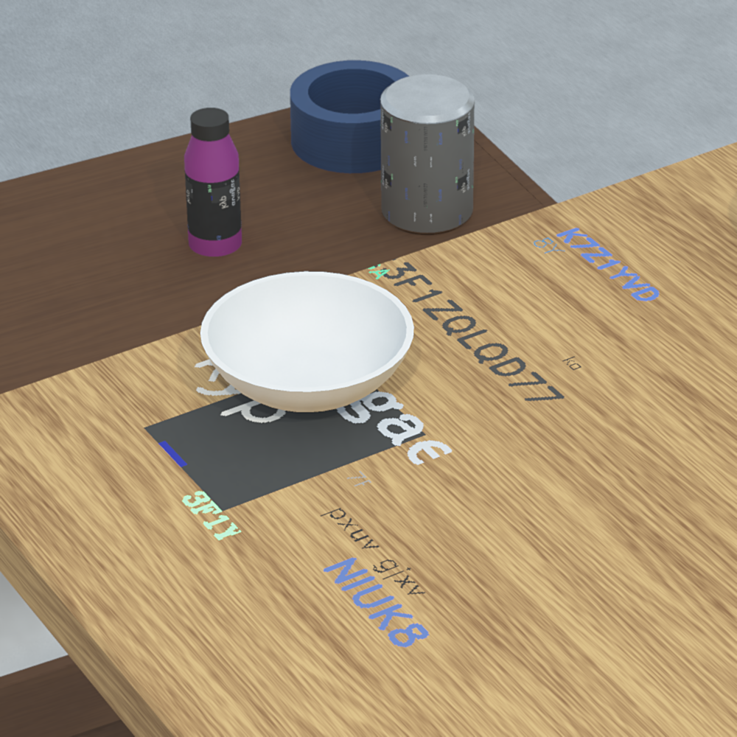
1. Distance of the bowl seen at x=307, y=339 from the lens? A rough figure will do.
1.3 m
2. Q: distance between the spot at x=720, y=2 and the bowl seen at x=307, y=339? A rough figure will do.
2.4 m
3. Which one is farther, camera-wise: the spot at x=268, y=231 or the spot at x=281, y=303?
The spot at x=268, y=231
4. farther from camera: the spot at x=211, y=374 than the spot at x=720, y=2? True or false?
False
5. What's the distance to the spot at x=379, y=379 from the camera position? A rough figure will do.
1.2 m
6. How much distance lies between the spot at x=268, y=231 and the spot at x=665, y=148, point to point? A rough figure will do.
1.0 m
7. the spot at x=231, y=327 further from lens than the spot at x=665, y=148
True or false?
False
